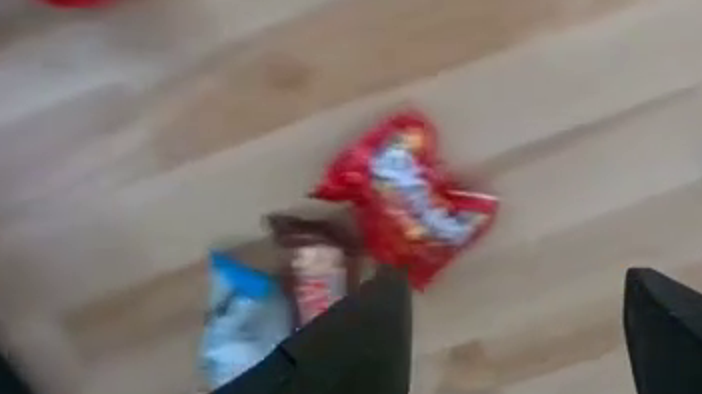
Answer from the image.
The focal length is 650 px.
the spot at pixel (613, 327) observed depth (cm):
31.6
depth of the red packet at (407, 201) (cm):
27.7
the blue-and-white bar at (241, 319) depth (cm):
30.6
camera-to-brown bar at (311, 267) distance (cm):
29.7
